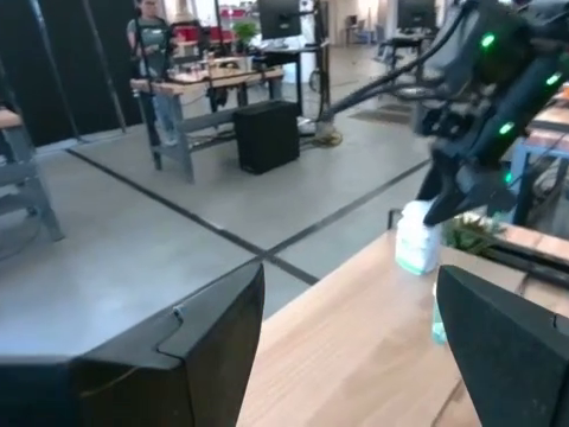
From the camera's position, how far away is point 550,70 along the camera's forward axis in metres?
0.319

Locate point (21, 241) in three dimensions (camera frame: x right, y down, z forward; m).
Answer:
(-1.636, 0.176, 2.563)

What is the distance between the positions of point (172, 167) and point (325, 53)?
6.554ft

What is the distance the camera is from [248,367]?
0.298ft

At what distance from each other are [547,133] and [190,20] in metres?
3.093

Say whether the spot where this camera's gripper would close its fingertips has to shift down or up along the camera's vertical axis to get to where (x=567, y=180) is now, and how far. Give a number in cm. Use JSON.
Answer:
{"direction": "up", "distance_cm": 22.4}

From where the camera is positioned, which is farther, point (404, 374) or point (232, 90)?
point (232, 90)

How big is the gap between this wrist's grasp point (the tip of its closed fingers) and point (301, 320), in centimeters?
32.1

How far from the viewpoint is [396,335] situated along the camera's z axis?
0.379 metres

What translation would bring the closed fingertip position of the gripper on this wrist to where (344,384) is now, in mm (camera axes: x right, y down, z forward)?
(32, 133, 228)

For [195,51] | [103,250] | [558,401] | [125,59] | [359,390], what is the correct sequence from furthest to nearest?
[125,59] > [195,51] > [103,250] > [359,390] > [558,401]

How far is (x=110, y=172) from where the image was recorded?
12.003 ft

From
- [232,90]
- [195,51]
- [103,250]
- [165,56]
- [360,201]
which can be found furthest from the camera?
[232,90]

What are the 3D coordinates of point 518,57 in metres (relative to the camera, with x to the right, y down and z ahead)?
(0.214, -0.143, 0.329)

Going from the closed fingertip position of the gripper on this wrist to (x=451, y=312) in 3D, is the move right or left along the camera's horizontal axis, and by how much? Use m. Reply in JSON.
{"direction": "right", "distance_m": 0.021}

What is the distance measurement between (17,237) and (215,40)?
2.238 meters

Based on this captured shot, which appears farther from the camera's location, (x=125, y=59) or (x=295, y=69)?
(x=125, y=59)

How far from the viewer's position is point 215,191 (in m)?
3.103

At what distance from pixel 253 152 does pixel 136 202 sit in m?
0.971

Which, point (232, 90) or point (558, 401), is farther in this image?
point (232, 90)

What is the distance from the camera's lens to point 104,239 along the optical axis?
2528 mm

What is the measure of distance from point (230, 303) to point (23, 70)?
4630 millimetres

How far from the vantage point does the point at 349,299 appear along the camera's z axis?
1.428ft

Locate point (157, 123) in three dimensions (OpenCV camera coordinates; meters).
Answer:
(-1.127, -0.800, 3.560)

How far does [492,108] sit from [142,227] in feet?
8.378

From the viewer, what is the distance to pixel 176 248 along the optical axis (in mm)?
2363

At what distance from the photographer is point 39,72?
12.751 feet
